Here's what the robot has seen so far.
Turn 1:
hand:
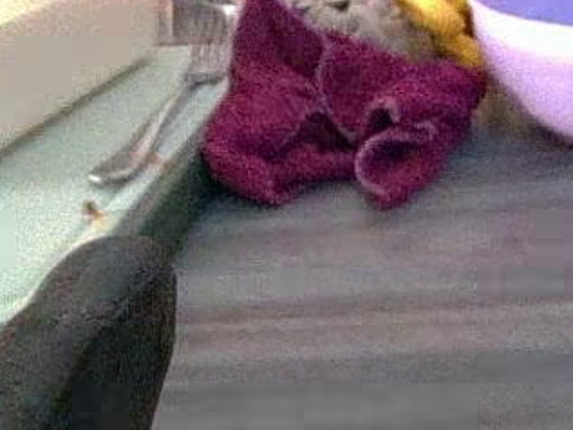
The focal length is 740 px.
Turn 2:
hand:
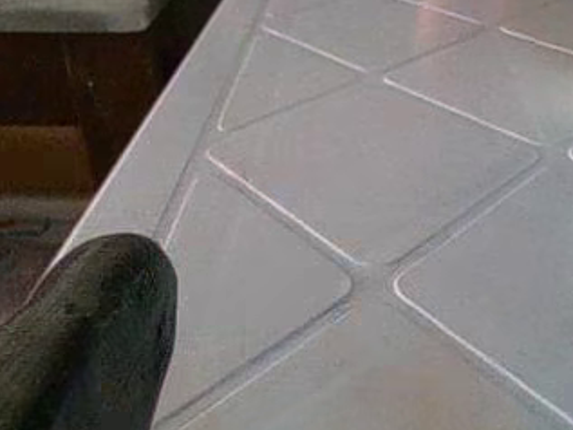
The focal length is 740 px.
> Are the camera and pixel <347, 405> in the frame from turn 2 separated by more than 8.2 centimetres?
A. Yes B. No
A
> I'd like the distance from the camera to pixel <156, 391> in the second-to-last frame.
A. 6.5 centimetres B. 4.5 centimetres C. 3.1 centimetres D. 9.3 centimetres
D
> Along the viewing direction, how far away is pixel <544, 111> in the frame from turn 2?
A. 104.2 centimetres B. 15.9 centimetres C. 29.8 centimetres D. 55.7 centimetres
C
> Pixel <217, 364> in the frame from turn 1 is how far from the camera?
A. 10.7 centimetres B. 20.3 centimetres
B
